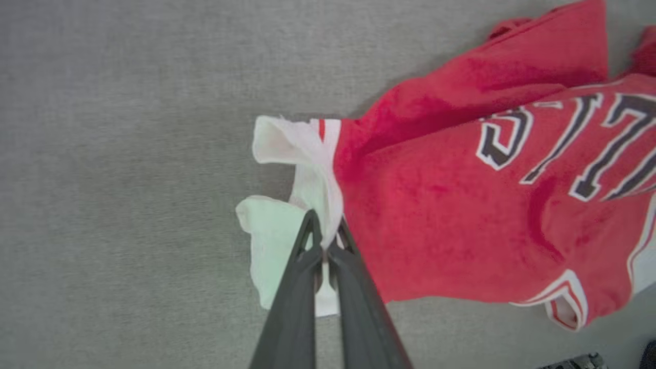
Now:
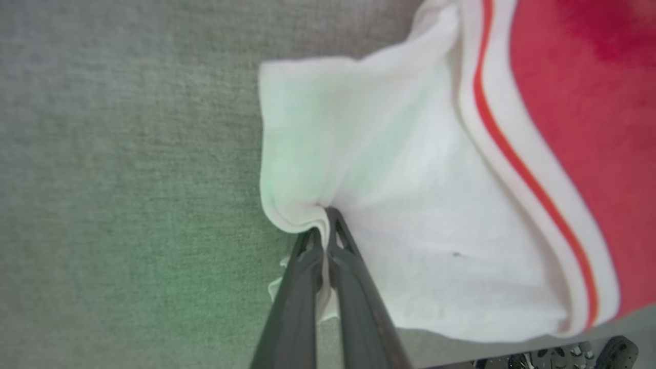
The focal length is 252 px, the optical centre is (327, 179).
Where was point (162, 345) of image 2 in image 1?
out of view
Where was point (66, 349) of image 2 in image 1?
out of view
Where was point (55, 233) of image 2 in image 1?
out of view
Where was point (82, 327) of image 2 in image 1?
out of view
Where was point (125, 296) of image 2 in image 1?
out of view
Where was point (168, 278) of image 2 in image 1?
out of view
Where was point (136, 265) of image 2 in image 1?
out of view
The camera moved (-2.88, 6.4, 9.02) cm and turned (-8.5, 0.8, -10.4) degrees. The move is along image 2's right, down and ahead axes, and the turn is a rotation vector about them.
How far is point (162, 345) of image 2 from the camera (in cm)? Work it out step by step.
Same point in image 1: out of view, so can't triangulate
Depth by eye ≈ 10.1 cm
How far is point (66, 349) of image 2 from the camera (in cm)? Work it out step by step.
Same point in image 1: out of view, so can't triangulate
Depth by eye ≈ 9.4 cm
